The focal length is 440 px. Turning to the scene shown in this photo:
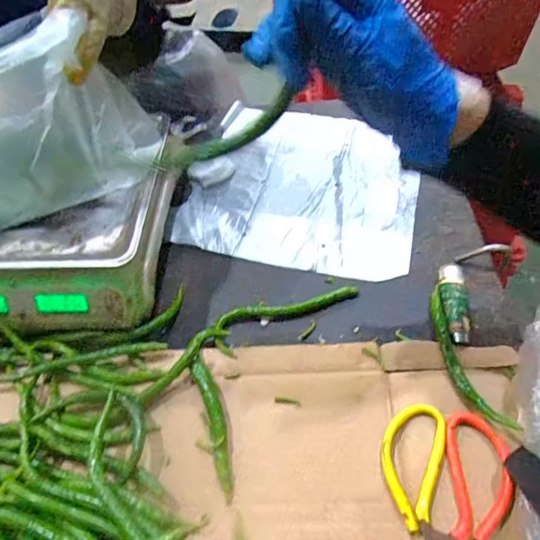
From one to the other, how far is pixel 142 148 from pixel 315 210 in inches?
9.39

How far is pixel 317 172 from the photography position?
0.641m

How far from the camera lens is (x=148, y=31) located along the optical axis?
2.326 feet

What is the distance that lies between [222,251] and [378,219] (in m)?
0.212

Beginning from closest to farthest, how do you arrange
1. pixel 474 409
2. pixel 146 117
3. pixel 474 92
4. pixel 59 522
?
pixel 474 92
pixel 59 522
pixel 474 409
pixel 146 117

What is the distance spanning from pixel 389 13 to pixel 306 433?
35.4 centimetres

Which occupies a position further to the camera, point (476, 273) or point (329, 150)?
point (329, 150)

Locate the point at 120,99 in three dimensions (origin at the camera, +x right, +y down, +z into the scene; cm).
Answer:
(-17.2, -19.7, 50.2)

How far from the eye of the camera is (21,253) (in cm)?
45.4

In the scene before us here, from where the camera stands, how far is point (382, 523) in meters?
0.381

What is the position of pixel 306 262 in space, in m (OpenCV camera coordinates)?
(0.046, -0.009, 0.552)

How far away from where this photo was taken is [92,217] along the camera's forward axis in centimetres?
47.9

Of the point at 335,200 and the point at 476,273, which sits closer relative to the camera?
the point at 476,273

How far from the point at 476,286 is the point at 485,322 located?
47mm

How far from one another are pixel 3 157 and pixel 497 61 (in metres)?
1.114

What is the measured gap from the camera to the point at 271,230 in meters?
0.580

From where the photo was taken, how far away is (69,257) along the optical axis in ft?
1.434

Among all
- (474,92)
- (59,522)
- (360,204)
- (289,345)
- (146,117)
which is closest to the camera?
(474,92)

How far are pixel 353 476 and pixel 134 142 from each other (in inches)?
16.65

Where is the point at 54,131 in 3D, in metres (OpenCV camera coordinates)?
(-0.213, -0.137, 0.430)

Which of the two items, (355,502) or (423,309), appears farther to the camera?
(423,309)

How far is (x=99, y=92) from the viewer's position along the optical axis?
474 millimetres

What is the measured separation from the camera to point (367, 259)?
54.7 centimetres
